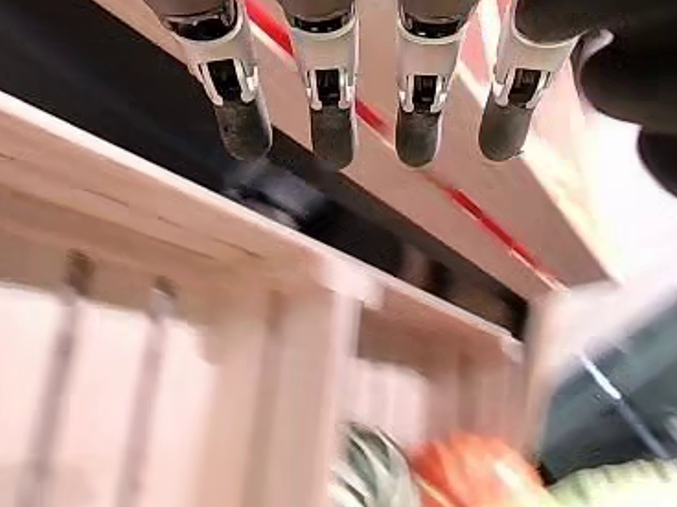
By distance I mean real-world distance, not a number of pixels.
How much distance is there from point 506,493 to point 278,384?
34.2cm

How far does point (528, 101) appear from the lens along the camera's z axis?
0.148 meters

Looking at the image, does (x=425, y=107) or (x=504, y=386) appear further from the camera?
(x=504, y=386)

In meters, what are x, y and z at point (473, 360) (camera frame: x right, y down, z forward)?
(0.208, 0.166, 0.865)

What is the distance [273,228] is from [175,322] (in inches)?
4.75

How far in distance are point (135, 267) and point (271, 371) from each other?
139 mm

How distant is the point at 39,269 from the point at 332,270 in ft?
0.703

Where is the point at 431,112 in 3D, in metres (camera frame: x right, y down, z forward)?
(0.027, -0.041, 0.168)

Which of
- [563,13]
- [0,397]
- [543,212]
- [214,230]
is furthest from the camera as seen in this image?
[543,212]

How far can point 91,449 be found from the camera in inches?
17.28

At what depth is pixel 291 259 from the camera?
505mm

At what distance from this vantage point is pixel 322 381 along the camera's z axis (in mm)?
460

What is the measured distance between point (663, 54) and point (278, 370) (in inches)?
17.05

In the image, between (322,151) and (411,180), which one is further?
(411,180)

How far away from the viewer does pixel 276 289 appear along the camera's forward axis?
0.512m

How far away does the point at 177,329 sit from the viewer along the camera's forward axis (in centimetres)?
49.8

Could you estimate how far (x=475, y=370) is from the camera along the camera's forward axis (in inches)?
33.82

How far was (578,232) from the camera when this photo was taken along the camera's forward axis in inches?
24.95

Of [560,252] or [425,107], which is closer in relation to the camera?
[425,107]

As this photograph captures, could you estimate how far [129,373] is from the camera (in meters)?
0.464

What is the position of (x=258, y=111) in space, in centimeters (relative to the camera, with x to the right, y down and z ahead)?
(-2.1, -3.7, 15.5)

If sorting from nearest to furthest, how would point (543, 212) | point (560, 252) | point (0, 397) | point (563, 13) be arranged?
point (563, 13) < point (0, 397) < point (543, 212) < point (560, 252)

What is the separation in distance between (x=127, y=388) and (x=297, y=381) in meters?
0.132
